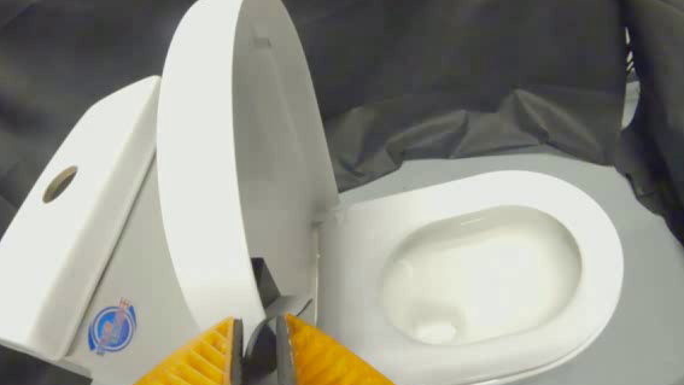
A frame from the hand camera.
**Question:** I'd like to know which is nearer the camera: point <413, 135> or point <185, 10>.
**Answer:** point <185, 10>

**Question:** Guess how far point <518, 129> is from the lens. [meters]
**Answer:** 1.041 metres

**Question:** Which is more close to camera, point <506, 168> or point <566, 9>?
**Answer:** point <566, 9>

**Question:** Give the 3D distance separating point <413, 135> and point <506, 168>. [meters]
**Answer:** 0.299 metres

